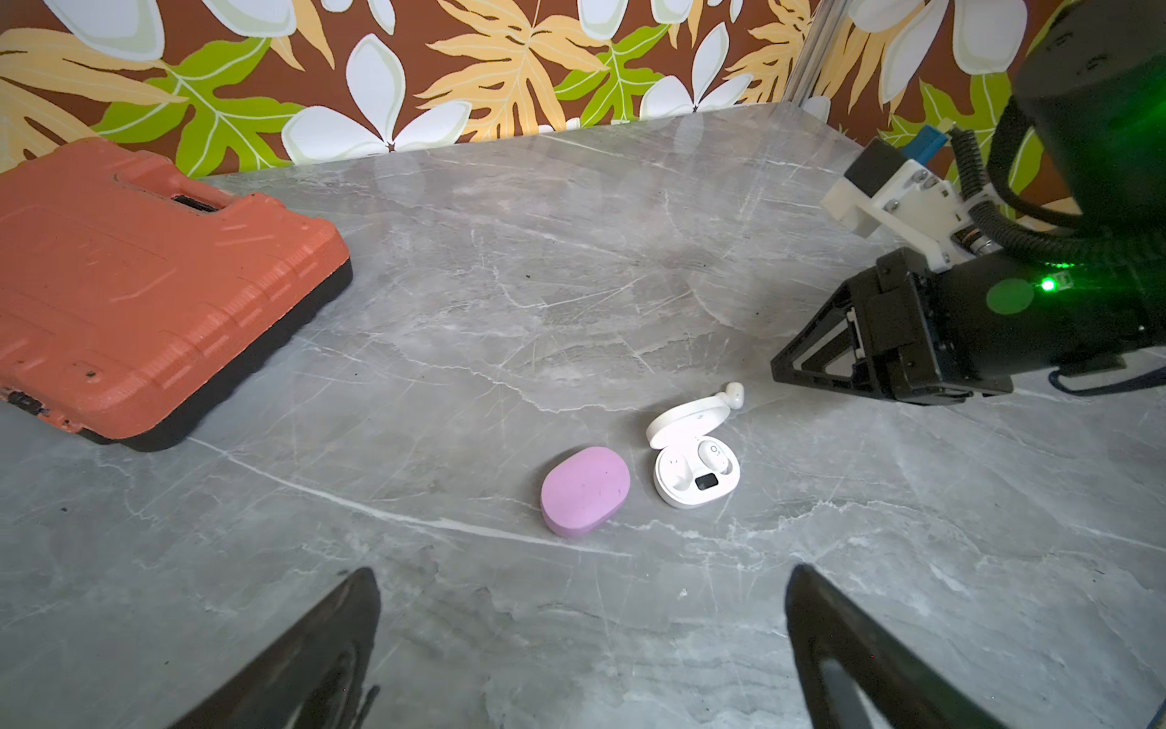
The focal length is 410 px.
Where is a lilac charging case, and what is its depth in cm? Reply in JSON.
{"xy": [589, 482], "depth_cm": 25.2}
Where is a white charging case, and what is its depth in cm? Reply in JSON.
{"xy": [690, 484], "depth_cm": 26.8}
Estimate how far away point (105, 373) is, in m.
0.230
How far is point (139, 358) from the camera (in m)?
0.238
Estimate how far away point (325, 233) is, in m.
0.322
